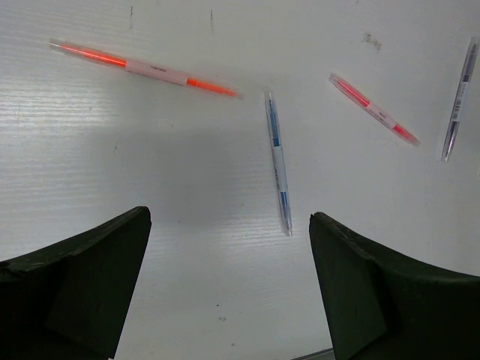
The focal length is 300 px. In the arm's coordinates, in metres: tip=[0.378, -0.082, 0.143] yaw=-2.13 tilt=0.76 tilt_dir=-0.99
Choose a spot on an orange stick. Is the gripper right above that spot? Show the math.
Orange stick: at (142, 69)
Where the gripper would land: (181, 174)
Error right in the picture ~ -0.029 m
Error up in the picture ~ 0.088 m
Picture right, in the arm's axes = (cos(yaw), sin(yaw)) = (cos(-2.13), sin(-2.13)) = (-0.531, -0.848)
Picture up, in the arm's axes = (-sin(yaw), cos(yaw)) = (0.848, -0.531)
Move = error right * picture right + error up * picture up = -0.029 * (-0.531, -0.848) + 0.088 * (0.848, -0.531) = (0.090, -0.022) m
Goal = tip + move = (0.378, -0.082) + (0.090, -0.022) = (0.468, -0.104) m
Distance to move = sqrt(0.090**2 + (-0.022)**2) = 0.093 m
Lined up (within 0.02 m)? 0.093 >= 0.02, so no
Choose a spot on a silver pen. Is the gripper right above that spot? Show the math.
Silver pen: at (458, 101)
Where the gripper would land: (181, 174)
Error right in the picture ~ 0.353 m
Error up in the picture ~ 0.076 m
Picture right, in the arm's axes = (cos(yaw), sin(yaw)) = (cos(-2.13), sin(-2.13)) = (-0.531, -0.848)
Picture up, in the arm's axes = (-sin(yaw), cos(yaw)) = (0.848, -0.531)
Move = error right * picture right + error up * picture up = 0.353 * (-0.531, -0.848) + 0.076 * (0.848, -0.531) = (-0.123, -0.340) m
Goal = tip + move = (0.378, -0.082) + (-0.123, -0.340) = (0.255, -0.422) m
Distance to move = sqrt((-0.123)**2 + (-0.340)**2) = 0.362 m
Lined up (within 0.02 m)? 0.362 >= 0.02, so no
